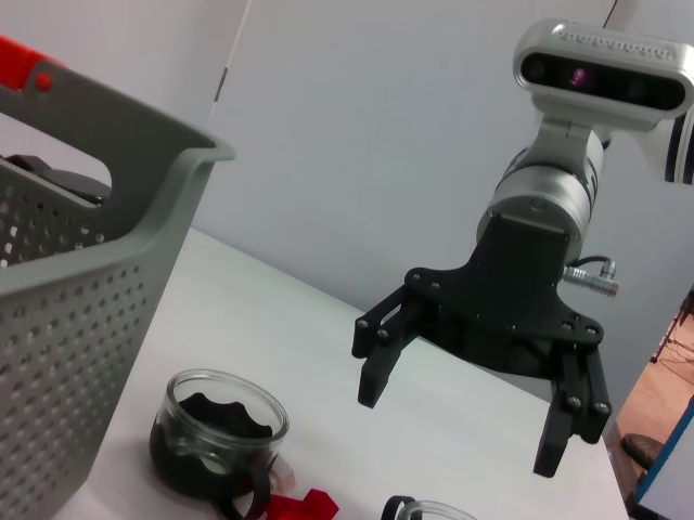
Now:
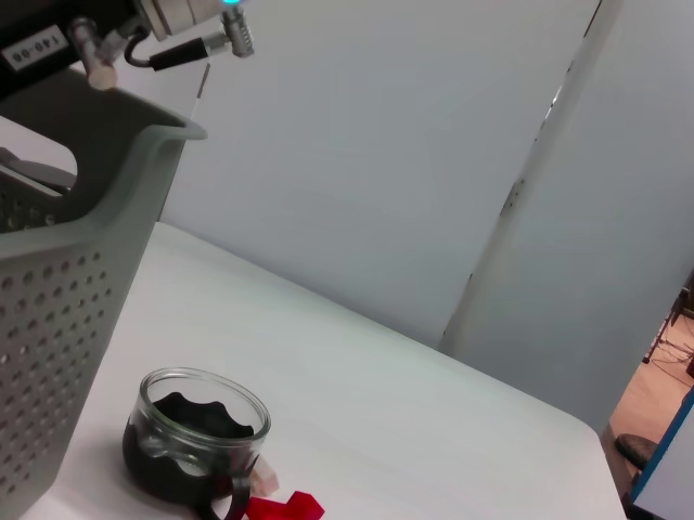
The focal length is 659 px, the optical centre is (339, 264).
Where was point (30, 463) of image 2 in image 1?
[70, 460]
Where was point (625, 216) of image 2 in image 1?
[633, 222]
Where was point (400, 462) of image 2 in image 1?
[411, 461]
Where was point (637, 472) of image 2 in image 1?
[642, 472]
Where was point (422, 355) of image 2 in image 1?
[432, 357]
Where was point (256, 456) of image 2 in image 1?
[275, 455]
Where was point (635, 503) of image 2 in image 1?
[640, 503]
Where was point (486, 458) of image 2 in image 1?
[494, 459]
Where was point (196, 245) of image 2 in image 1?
[212, 246]
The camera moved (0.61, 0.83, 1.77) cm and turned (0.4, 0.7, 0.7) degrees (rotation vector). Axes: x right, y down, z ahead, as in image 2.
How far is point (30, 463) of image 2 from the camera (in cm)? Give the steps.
Same point in image 1: (70, 460)
Lens distortion: small
Without the rotation = (70, 460) rotated by (-0.4, -0.7, -0.7) degrees = (62, 469)
Parallax in x = 62 - 30 = 32 px
Pixels from centre = 62 - 339 = -277 px
Depth = (focal length × move right - pixels from centre × move ahead) / parallax = (659 × 0.61 - (-277) × 1.77) / 32 = (401.99 - (-490.29)) / 32 = 892.28 / 32 = 27.9 cm
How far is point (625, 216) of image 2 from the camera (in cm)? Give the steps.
Same point in image 1: (633, 222)
Lens distortion: small
Without the rotation = (633, 222) rotated by (-0.4, -0.7, -0.7) degrees = (623, 223)
Parallax in y = 223 - 216 = 7 px, too small to triangulate
Depth ≈ 77.6 cm
